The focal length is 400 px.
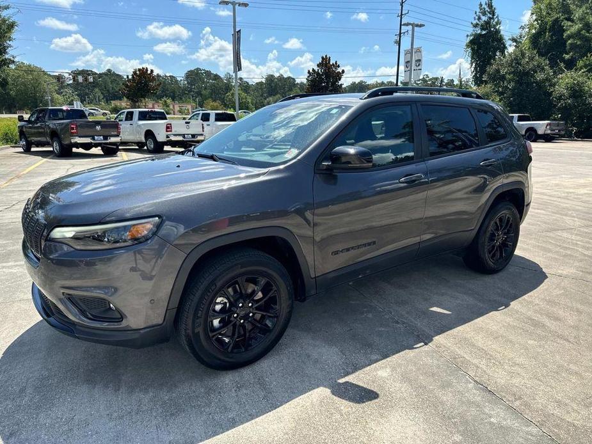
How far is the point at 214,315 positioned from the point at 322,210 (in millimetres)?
1002

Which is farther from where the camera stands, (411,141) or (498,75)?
(498,75)

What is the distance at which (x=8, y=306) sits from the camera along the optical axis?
3.54 meters

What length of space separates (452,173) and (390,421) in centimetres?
227

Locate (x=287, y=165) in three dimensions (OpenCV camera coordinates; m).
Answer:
(-0.06, -0.39, 2.77)

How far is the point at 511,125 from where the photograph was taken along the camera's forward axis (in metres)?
4.42

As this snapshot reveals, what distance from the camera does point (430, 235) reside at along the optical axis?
362 cm

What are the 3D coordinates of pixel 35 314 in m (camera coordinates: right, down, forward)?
(-2.21, 0.78, 3.42)

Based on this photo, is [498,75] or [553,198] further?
[498,75]

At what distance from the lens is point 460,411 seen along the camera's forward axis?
7.72 feet

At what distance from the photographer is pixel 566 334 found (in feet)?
10.4

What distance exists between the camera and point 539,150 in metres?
20.7

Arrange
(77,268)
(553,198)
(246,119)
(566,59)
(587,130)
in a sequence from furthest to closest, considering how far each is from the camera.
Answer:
(566,59) → (587,130) → (553,198) → (246,119) → (77,268)

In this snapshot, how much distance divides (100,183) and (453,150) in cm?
300

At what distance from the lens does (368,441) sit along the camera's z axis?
214 centimetres

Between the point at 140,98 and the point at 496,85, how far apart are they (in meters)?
34.7

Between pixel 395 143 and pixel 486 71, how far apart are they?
43.8 metres

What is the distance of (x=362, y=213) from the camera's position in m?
3.02

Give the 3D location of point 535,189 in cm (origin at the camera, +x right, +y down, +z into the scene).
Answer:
(551, -76, 929)

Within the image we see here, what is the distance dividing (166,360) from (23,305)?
1.70 metres

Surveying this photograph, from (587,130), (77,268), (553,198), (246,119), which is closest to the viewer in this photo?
(77,268)

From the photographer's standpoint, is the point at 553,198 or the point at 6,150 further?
the point at 6,150

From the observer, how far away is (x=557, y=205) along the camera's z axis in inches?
303
